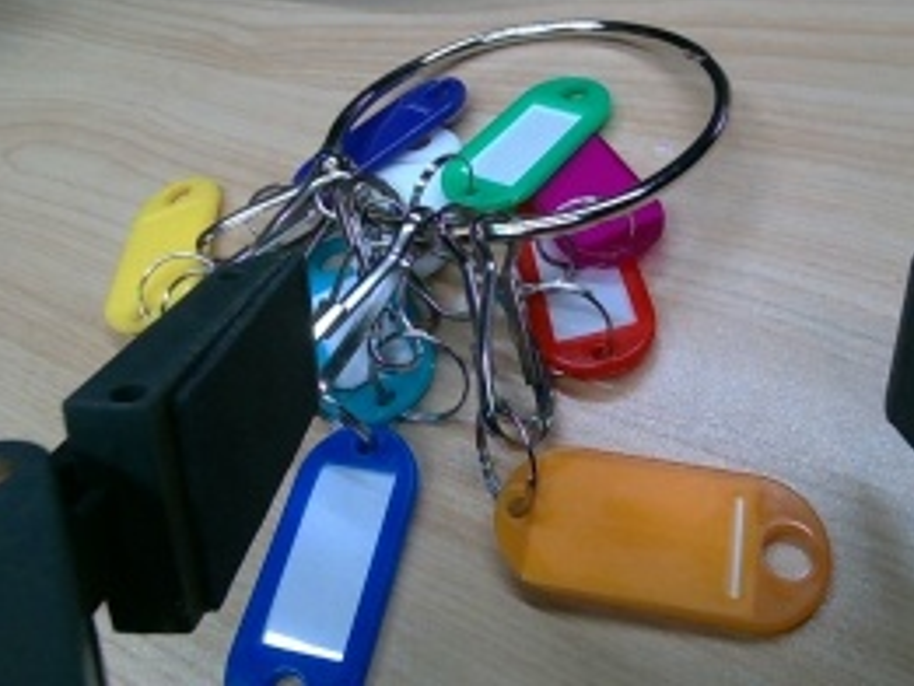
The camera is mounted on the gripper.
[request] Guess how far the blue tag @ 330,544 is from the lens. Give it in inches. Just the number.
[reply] 4.7
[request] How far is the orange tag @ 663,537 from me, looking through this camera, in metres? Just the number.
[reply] 0.108
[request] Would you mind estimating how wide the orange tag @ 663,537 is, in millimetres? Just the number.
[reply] 22
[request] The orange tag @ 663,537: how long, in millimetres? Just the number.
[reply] 48
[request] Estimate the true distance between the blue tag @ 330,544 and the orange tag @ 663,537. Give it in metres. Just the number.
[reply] 0.052
